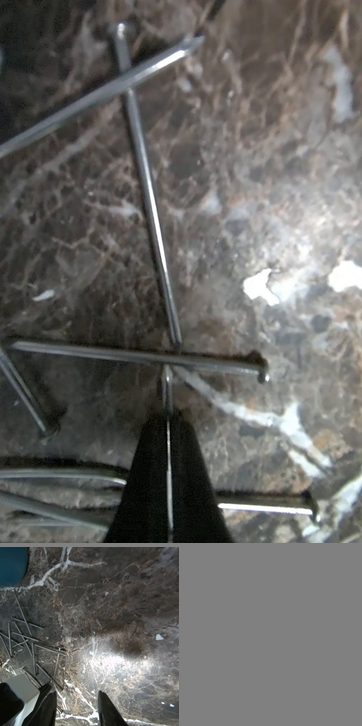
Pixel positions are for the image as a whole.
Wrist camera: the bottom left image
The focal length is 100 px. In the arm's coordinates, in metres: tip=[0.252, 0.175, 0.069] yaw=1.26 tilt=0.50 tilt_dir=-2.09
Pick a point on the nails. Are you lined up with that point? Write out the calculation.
Nails: pixel (24, 636)
Going straight down, the gripper lands at: (96, 663)
Offset right in the image ≈ -0.137 m
Offset up in the image ≈ 0.018 m
Image right, in the arm's axes = (cos(yaw), sin(yaw)) = (cos(1.26), sin(1.26)) = (0.306, 0.952)
Image up, in the arm's axes = (-sin(yaw), cos(yaw)) = (-0.952, 0.306)
Move = offset right * image right + offset up * image up = -0.137 * (0.306, 0.952) + 0.018 * (-0.952, 0.306) = (-0.059, -0.125) m
Goal = tip + move = (0.252, 0.175) + (-0.059, -0.125) = (0.193, 0.050) m
Length of the move = sqrt((-0.059)^2 + (-0.125)^2) = 0.138 m
Lined up (within 0.02 m)? 0.138 >= 0.02, so no
